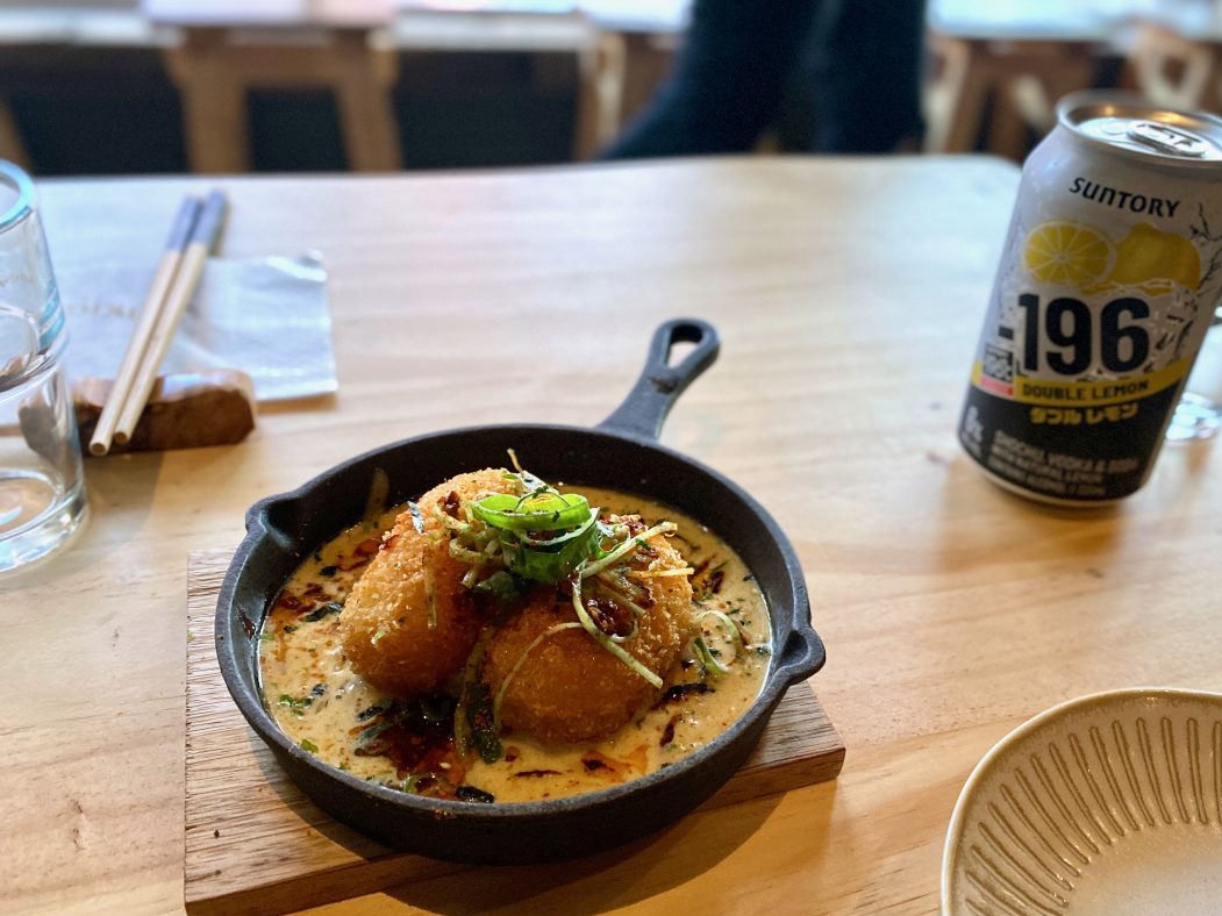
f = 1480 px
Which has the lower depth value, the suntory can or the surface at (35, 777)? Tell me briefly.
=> The surface at (35, 777), it seems.
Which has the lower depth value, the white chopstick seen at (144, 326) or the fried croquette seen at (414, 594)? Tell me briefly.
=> The fried croquette, it seems.
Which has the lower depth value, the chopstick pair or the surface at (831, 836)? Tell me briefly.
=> The surface at (831, 836), it seems.
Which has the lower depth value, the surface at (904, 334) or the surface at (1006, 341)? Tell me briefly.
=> The surface at (1006, 341), it seems.
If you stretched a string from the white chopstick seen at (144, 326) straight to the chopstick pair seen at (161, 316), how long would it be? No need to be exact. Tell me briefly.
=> About 1 cm apart.
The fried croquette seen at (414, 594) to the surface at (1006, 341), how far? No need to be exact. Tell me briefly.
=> roughly 20 cm
